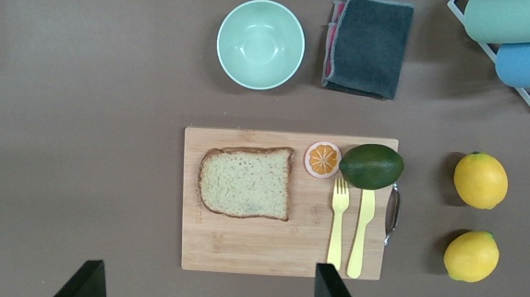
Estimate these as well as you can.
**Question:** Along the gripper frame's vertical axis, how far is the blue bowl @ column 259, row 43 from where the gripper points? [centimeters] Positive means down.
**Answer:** -16.1

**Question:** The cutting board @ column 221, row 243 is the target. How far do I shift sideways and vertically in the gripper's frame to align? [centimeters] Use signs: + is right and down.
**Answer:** -1.1, 15.5

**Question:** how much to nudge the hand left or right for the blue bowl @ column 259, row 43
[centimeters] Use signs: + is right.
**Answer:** 4.8

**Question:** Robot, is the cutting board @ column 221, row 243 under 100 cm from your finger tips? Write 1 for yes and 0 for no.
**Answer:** 1

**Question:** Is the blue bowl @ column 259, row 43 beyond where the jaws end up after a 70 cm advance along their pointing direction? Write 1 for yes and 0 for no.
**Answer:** 0

